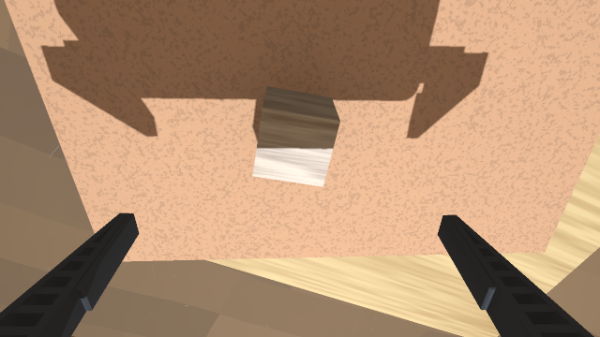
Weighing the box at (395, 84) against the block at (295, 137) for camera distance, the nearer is the block.
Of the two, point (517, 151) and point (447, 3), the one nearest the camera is point (447, 3).
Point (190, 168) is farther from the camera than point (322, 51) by 0.024 m.
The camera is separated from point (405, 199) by 0.174 m.
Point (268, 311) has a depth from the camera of 0.252 m.
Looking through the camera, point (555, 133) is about 0.158 m away.
